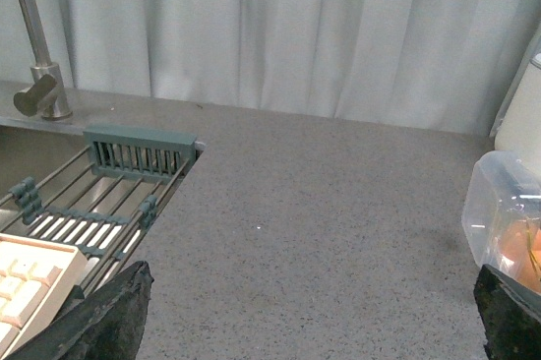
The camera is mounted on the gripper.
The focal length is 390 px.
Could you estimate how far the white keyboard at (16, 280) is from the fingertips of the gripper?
30.9 cm
